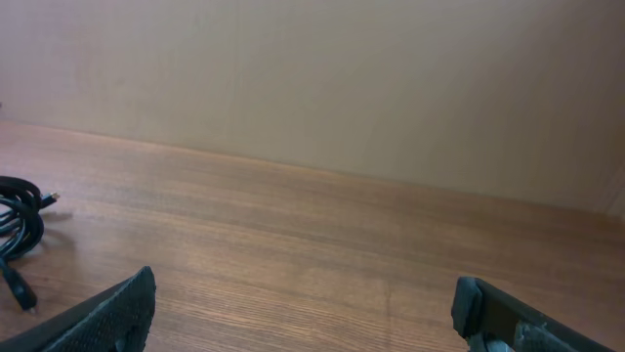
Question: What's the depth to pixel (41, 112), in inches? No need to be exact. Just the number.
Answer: 26

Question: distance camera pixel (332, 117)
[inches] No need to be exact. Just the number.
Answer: 23

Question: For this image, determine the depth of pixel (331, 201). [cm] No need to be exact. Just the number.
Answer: 52

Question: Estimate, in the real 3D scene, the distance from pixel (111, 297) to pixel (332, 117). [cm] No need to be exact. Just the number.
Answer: 54

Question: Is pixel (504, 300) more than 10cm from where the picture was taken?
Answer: No

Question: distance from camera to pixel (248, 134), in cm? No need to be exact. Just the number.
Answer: 63

